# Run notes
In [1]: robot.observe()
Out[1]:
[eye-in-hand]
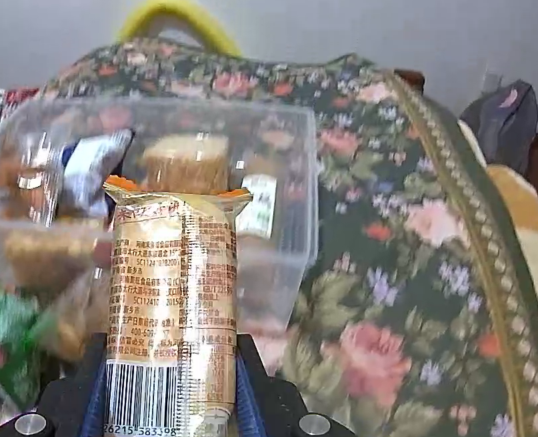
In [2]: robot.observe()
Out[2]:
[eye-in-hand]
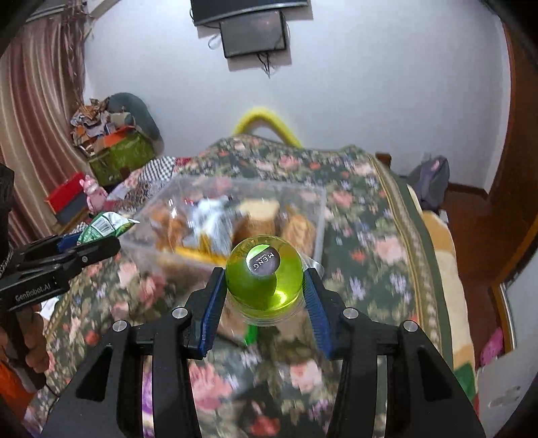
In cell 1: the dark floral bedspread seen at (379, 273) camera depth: 0.9 feet
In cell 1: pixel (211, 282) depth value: 0.4 feet
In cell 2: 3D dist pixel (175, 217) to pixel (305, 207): 0.6 feet
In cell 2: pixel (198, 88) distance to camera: 4.0 feet
